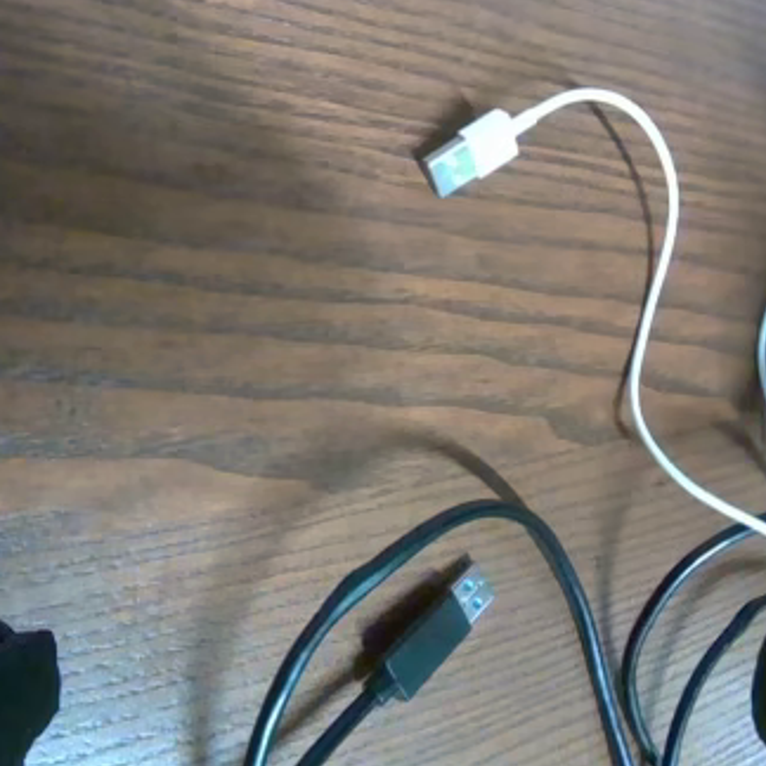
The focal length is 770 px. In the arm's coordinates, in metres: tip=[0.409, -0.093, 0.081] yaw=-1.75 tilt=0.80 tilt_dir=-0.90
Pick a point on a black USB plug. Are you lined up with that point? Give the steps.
Black USB plug: pixel (438, 632)
Spot straight below the gripper: (175, 587)
Error right in the image ≈ 0.066 m
Error up in the image ≈ -0.016 m
Image right, in the arm's axes = (cos(yaw), sin(yaw)) = (cos(-1.75), sin(-1.75)) = (-0.178, -0.984)
Image up, in the arm's axes = (-sin(yaw), cos(yaw)) = (0.984, -0.178)
Move = error right × image right + error up × image up = 0.066 × (-0.178, -0.984) + (-0.016) × (0.984, -0.178) = (-0.027, -0.062) m
New position = tip + move = (0.409, -0.093) + (-0.027, -0.062) = (0.382, -0.155) m
Distance to move = √((-0.027)² + (-0.062)²) = 0.068 m
Lined up (within 0.02 m)? 0.068 ≥ 0.02, so no
